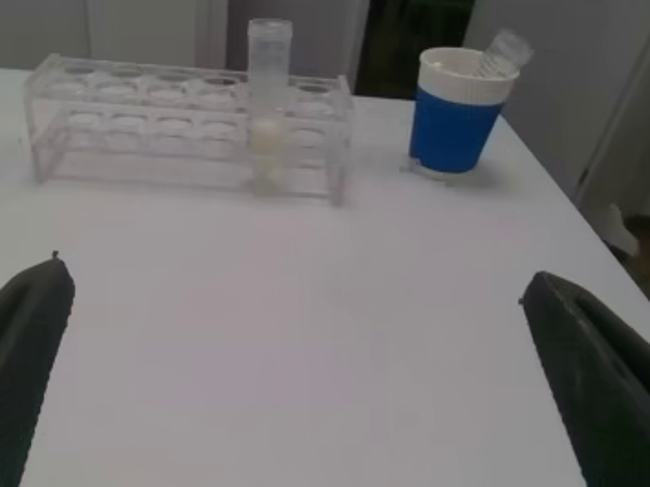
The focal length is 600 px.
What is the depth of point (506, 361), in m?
0.334
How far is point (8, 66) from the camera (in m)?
1.347
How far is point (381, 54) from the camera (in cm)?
262.0
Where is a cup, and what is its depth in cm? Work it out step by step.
Position in the image: (458, 96)
Edges: (456, 172), (470, 50)
Size in pixels = sqrt((470 - 456)**2 + (172 - 50)**2) = 123 px
Physical size ~ 10.1 cm
Depth = focal length * physical size / size in pixels = 600 * 10.1 / 123 = 49.3 cm
